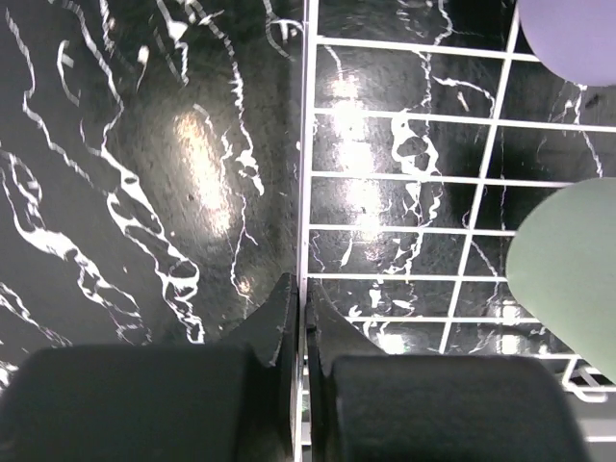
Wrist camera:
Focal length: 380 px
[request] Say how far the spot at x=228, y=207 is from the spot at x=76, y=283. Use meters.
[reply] about 0.109 m
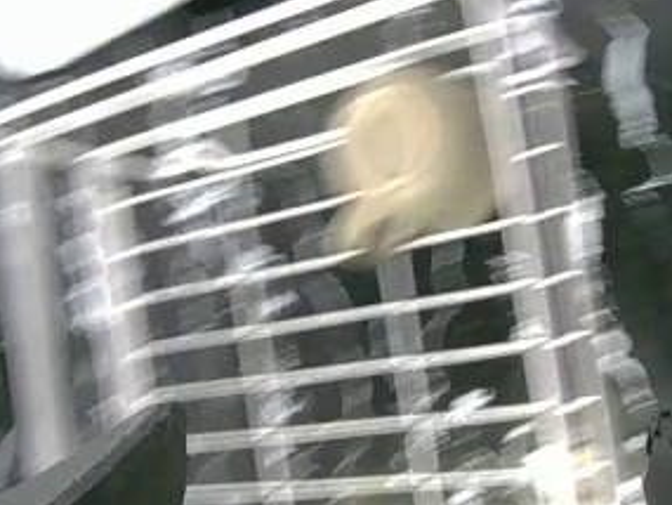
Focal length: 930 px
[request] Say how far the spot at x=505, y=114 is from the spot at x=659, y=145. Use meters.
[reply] about 0.081 m
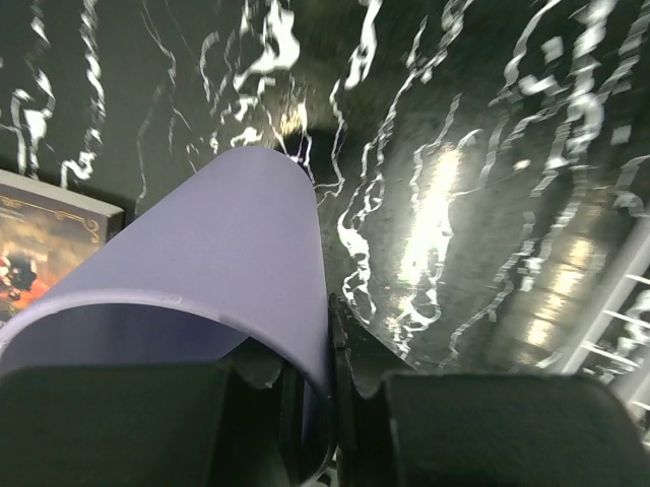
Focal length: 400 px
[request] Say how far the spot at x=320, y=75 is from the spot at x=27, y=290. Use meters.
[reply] about 0.278 m
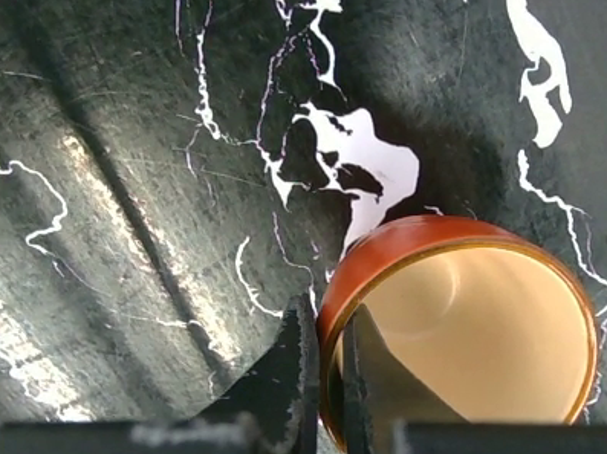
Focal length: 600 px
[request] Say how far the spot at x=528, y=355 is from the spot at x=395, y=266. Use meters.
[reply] about 0.053 m
